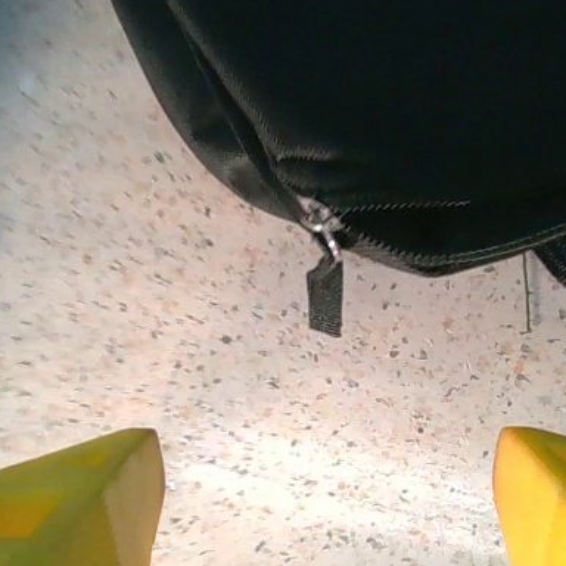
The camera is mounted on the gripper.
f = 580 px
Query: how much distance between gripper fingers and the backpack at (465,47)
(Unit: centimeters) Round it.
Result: 10 centimeters, roughly.
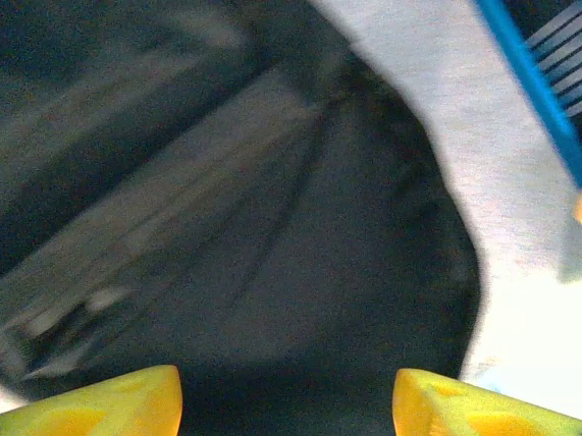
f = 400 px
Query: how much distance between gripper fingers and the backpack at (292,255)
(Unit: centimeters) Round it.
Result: 16 centimeters, roughly.
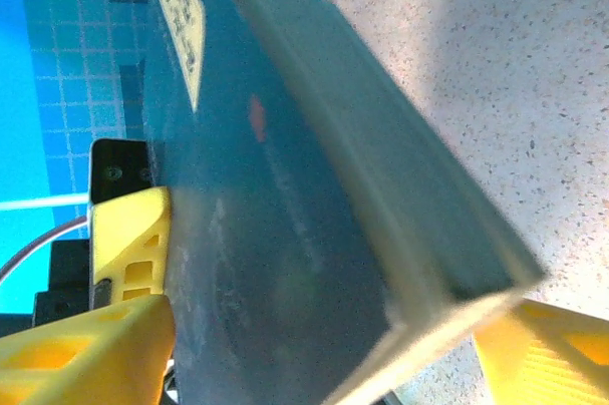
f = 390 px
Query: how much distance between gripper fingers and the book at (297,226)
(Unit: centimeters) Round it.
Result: 5 centimeters, roughly.
